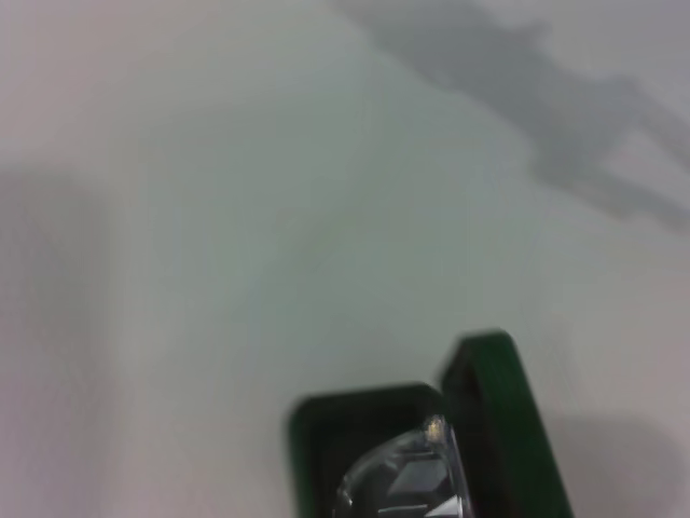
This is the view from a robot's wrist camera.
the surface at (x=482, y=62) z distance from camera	392 millimetres
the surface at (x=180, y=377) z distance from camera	281 millimetres
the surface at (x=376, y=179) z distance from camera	342 millimetres
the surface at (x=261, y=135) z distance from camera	344 millimetres
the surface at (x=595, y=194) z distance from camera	359 millimetres
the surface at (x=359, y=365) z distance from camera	293 millimetres
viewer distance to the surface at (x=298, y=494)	261 millimetres
